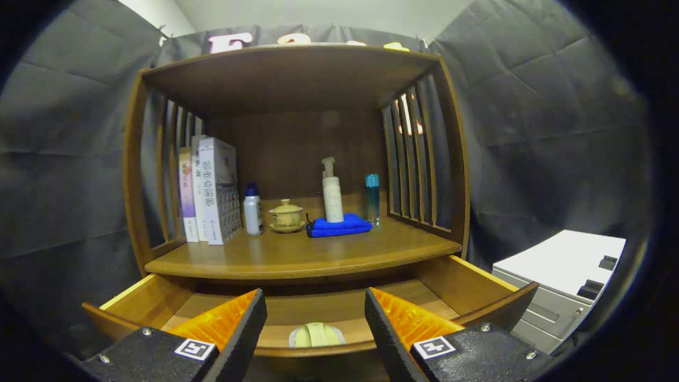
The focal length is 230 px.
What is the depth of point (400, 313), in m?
0.100
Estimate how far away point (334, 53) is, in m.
0.318
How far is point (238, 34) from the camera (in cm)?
113.0
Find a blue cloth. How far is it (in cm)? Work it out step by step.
Pixel: (352, 226)
Opposite edges: (311, 228), (367, 221)
Size in pixels = √((367 - 311)² + (228 - 221)²) = 56 px
Actual size ≈ 12.5 cm
Distance = focal length · actual size / size in pixels = 230 · 12.5 / 56 = 51.3 cm
